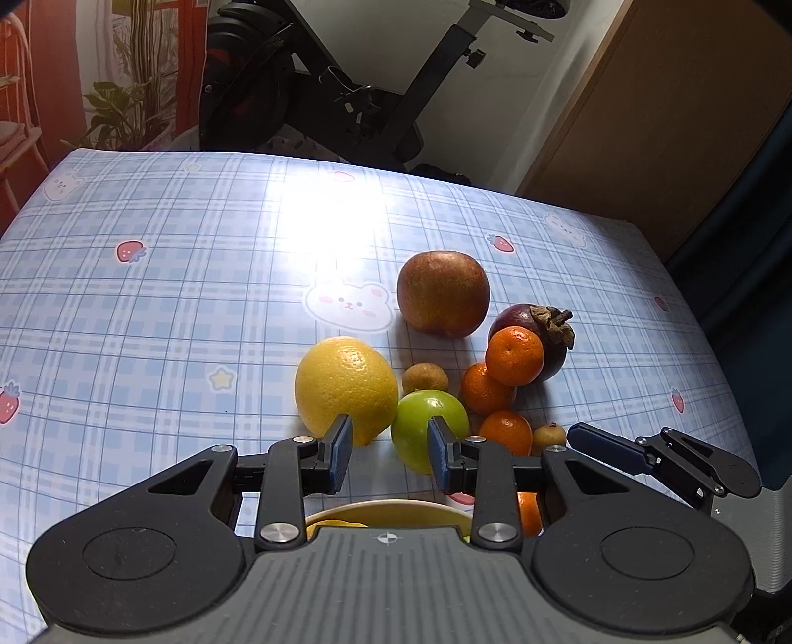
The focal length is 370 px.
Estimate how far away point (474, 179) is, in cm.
120.4
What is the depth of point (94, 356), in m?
0.191
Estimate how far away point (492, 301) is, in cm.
31.3
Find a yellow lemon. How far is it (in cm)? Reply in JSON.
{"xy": [342, 376], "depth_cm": 18.1}
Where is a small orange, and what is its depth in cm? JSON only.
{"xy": [515, 354], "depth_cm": 20.9}
